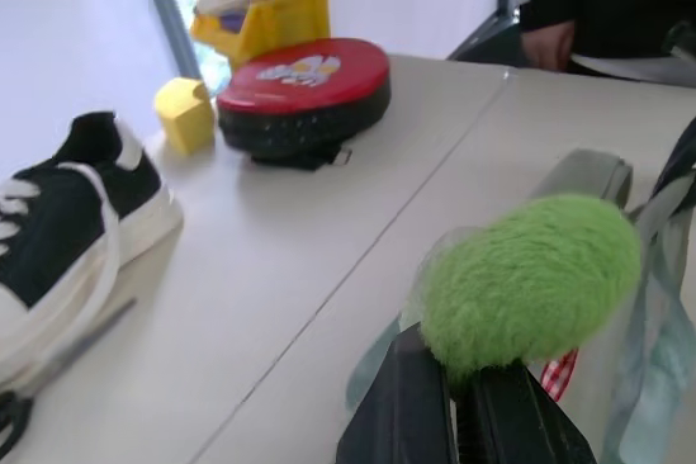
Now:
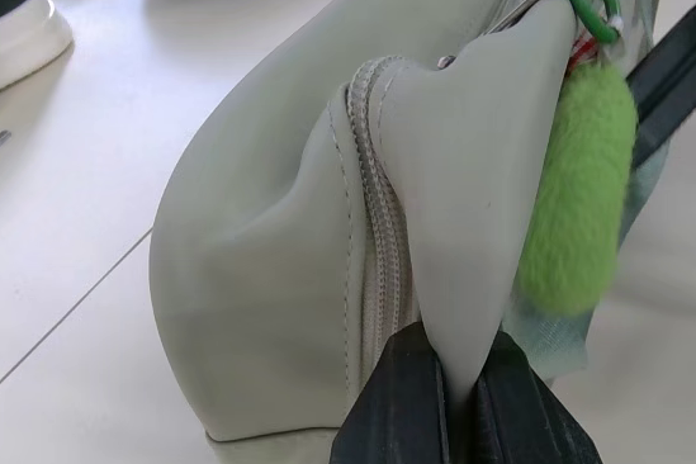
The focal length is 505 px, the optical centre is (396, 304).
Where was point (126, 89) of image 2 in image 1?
[227, 259]
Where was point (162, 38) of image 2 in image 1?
[254, 213]
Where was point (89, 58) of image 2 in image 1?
[196, 232]
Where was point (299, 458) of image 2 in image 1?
out of view
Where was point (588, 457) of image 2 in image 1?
on the gripper
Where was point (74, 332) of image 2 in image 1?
out of view
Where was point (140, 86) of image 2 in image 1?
[238, 257]
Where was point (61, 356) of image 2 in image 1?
out of view
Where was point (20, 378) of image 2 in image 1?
out of view
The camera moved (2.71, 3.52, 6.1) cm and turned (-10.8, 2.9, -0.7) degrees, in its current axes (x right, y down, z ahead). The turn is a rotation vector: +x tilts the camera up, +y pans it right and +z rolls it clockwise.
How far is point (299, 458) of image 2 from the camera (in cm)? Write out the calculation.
Match in image 1: out of view, so can't triangulate
Depth ≈ 13.7 cm
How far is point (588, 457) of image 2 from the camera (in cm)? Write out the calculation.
Match in image 1: it moves with the camera, so can't triangulate
Depth ≈ 6.4 cm
